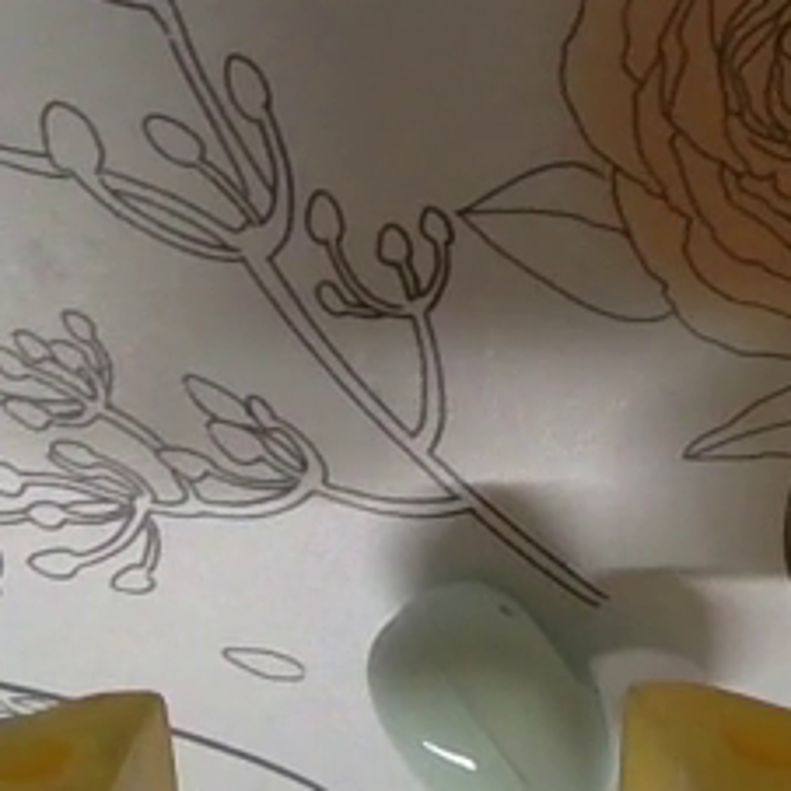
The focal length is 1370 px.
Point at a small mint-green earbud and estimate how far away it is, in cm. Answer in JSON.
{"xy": [484, 705], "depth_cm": 10.2}
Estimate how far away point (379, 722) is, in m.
0.116
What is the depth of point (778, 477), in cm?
10.0
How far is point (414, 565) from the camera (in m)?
0.108
